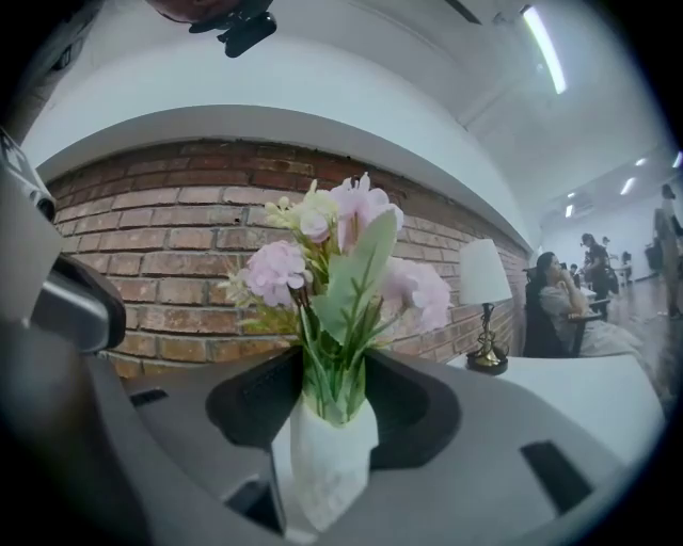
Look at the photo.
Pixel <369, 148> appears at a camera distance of 40.2 centimeters.
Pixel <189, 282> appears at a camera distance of 26.1 centimeters.
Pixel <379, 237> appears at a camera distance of 8.0 centimeters.
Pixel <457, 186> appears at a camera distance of 53.2 centimeters.
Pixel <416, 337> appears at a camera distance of 42.7 centimeters.
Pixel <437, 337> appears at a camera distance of 45.8 centimeters.
